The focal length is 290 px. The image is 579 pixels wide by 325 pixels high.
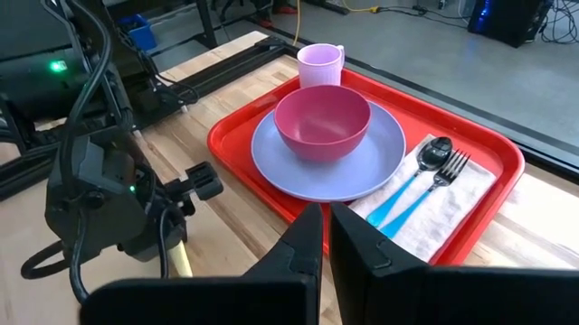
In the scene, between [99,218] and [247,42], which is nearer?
[99,218]

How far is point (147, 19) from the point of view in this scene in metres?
3.283

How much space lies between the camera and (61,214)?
0.205 metres

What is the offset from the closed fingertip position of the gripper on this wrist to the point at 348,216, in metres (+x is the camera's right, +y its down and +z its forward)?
(0.006, -0.003, -0.020)

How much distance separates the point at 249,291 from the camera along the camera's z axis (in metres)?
0.034

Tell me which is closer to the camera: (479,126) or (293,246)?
(293,246)

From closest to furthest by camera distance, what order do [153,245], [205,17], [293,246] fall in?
1. [293,246]
2. [153,245]
3. [205,17]

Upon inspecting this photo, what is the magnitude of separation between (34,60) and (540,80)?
275.3cm

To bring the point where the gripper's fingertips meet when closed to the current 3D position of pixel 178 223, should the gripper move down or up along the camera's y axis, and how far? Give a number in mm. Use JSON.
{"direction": "down", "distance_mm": 43}

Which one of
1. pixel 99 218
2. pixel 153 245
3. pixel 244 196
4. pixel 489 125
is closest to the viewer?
pixel 99 218

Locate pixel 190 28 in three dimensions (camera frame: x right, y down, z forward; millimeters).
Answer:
(-1151, -1509, 3240)

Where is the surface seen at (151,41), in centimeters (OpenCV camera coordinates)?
(-145.5, -124.6, 297.0)

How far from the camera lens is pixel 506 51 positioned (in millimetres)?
2413

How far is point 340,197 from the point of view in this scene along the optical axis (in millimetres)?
404

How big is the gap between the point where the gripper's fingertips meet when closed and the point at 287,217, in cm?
30.4

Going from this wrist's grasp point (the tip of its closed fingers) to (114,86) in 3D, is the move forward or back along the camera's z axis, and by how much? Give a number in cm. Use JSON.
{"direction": "forward", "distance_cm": 13.9}

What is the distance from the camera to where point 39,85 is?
22.0 centimetres

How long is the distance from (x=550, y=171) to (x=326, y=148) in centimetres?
35.4

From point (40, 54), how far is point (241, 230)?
0.294 m

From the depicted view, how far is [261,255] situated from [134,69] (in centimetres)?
40.4

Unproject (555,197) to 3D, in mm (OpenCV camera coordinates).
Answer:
(379, 49, 419)

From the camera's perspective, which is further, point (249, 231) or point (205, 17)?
point (205, 17)

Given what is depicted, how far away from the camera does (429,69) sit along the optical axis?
90.80 inches

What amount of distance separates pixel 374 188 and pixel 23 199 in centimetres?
58.5

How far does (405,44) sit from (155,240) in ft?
9.414

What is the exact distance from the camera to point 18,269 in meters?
0.403

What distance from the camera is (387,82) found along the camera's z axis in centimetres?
222.1
